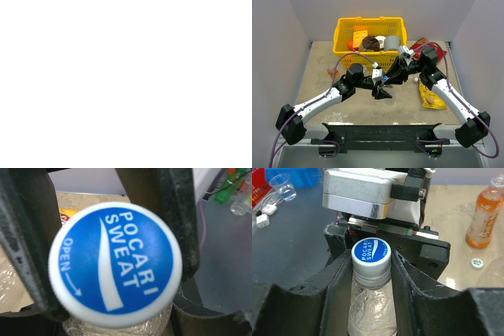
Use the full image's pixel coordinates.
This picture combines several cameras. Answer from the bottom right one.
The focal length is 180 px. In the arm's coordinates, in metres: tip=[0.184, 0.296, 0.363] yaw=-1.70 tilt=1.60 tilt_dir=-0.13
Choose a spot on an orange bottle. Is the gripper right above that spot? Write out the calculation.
Orange bottle: pixel (484, 216)
Where the gripper would land: (372, 253)
Error right in the image ≈ 0.225 m
Error up in the image ≈ 0.223 m
Image right, in the arm's axes = (cos(yaw), sin(yaw)) = (cos(-1.70), sin(-1.70)) = (-0.129, -0.992)
Image up, in the arm's axes = (-sin(yaw), cos(yaw)) = (0.992, -0.129)
Move = error right * image right + error up * image up = 0.225 * (-0.129, -0.992) + 0.223 * (0.992, -0.129) = (0.192, -0.252) m
New position = tip + move = (0.184, 0.296) + (0.192, -0.252) = (0.376, 0.044) m
Distance to move = sqrt(0.192^2 + (-0.252)^2) = 0.317 m
Lined up (within 0.02 m)? 0.317 >= 0.02, so no
